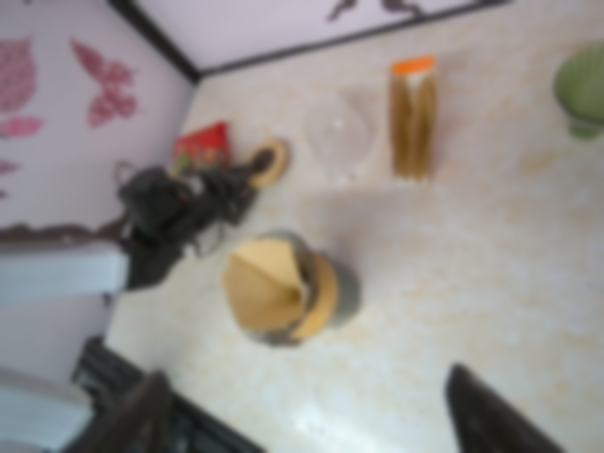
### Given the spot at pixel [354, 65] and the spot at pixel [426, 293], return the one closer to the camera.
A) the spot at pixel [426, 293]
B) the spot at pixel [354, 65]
A) the spot at pixel [426, 293]

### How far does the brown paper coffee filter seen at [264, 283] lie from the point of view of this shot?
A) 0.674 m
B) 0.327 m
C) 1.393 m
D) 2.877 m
B) 0.327 m

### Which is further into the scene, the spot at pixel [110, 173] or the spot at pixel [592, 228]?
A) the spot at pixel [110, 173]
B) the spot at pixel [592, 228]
A) the spot at pixel [110, 173]

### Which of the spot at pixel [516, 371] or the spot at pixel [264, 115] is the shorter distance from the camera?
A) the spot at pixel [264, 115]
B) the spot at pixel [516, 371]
B) the spot at pixel [516, 371]

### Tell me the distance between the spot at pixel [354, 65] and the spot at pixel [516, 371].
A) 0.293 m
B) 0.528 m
B) 0.528 m

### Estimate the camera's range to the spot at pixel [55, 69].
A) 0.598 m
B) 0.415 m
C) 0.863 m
A) 0.598 m

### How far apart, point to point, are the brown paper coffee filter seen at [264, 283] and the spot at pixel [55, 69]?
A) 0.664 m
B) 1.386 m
A) 0.664 m

